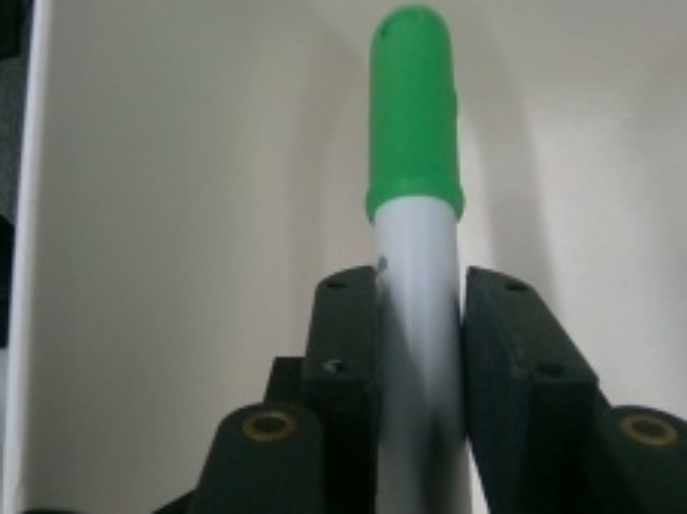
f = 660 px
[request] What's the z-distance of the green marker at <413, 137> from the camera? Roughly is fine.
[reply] 12 centimetres
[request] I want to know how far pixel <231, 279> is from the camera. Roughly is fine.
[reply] 12 centimetres
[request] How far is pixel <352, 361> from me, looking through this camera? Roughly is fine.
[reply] 8 centimetres
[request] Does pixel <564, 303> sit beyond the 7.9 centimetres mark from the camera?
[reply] Yes
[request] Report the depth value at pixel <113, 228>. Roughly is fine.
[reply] 9 centimetres
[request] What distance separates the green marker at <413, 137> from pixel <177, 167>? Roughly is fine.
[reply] 4 centimetres
